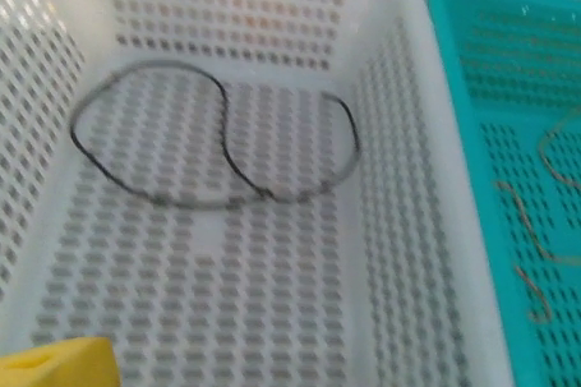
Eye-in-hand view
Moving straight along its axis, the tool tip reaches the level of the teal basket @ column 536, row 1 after 33.5cm.
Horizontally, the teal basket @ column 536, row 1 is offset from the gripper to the right.
